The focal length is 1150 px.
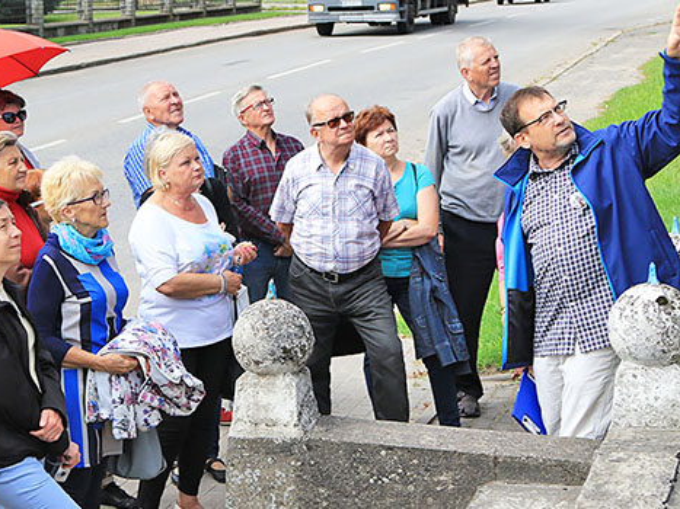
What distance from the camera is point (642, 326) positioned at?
445cm

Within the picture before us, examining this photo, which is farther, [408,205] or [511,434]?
[408,205]

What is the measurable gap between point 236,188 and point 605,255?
2.43m

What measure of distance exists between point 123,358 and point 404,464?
1.27 metres

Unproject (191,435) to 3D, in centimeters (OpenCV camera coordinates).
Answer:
(-72, 88, 551)

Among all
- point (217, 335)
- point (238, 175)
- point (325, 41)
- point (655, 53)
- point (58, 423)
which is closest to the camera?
point (58, 423)

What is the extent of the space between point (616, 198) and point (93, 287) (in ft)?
7.38

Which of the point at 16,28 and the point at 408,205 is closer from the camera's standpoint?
the point at 408,205

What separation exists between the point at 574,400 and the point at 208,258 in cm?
179

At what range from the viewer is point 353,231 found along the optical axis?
5755mm

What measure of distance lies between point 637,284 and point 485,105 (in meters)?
2.00

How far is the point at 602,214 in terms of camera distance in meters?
4.94

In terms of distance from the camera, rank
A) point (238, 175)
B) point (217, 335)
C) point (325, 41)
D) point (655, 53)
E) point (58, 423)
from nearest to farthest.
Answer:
point (58, 423), point (217, 335), point (238, 175), point (655, 53), point (325, 41)

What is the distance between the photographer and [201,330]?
548cm

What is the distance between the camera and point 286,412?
4980 mm

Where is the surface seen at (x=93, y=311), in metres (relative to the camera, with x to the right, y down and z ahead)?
(-1.05, 0.25, 4.84)

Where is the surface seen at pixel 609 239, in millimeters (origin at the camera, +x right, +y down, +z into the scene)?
(1141, -65, 4954)

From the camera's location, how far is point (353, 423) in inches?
202

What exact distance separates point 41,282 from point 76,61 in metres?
21.4

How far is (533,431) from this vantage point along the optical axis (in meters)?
5.61

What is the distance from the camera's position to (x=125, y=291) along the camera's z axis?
5038 mm

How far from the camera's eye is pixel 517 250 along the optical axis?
17.2 ft

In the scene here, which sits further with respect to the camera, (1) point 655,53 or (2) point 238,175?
(1) point 655,53
